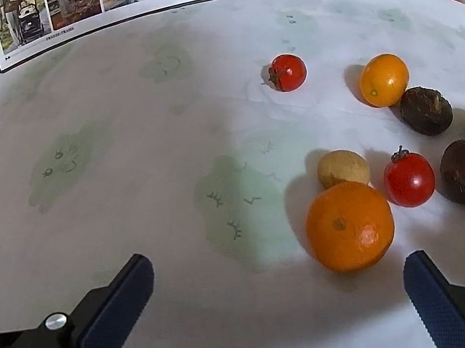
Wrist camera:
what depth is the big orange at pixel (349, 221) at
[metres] Estimated at 0.119m.
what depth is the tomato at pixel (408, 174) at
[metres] Estimated at 0.149m.
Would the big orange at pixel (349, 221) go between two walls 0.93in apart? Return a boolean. False
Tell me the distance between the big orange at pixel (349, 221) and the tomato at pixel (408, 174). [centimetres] Just about 5.3cm.
